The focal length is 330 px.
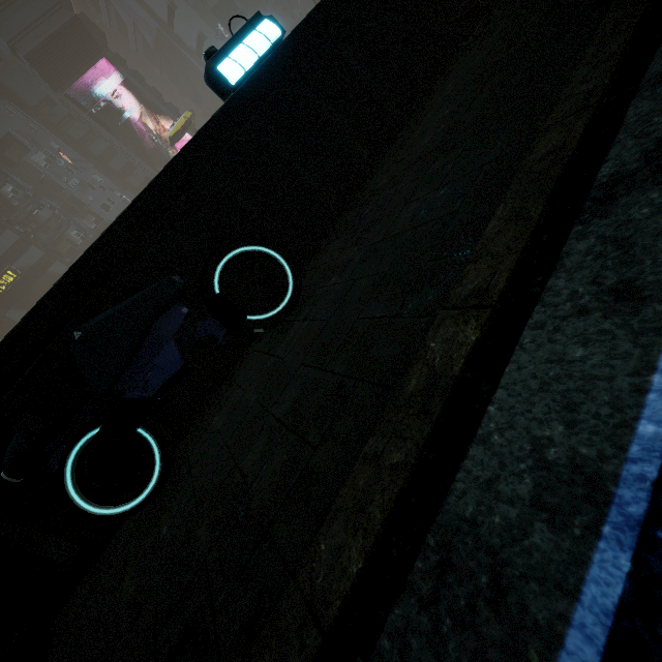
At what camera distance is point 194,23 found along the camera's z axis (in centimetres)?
5984

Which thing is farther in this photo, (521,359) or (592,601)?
(521,359)

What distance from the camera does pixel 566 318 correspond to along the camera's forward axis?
1067 millimetres

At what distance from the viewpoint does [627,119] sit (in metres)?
1.44

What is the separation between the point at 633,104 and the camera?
4.83 ft

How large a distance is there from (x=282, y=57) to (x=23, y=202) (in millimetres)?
58695

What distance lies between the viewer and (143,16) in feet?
208

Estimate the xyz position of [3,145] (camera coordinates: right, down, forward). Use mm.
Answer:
(-44075, -24997, 44562)

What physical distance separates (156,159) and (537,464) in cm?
8257

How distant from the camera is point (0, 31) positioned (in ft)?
131

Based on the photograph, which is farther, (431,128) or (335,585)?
(431,128)

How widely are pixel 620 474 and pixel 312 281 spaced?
128 inches

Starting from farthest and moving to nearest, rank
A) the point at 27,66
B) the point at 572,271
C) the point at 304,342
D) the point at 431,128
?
the point at 27,66, the point at 431,128, the point at 304,342, the point at 572,271

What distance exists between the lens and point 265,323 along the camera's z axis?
3.46 metres

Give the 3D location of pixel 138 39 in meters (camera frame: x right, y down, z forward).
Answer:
(-41.20, -62.18, 70.69)

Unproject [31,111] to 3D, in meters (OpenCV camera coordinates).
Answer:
(-42.61, -31.27, 47.09)

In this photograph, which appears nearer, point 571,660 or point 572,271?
point 571,660

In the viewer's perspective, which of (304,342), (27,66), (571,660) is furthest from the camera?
(27,66)

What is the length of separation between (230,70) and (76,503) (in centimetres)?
495

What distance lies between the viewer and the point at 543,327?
113 cm

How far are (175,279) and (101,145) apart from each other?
6274 centimetres

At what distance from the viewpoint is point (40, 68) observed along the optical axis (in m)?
42.4

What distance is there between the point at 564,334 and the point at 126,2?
9619cm
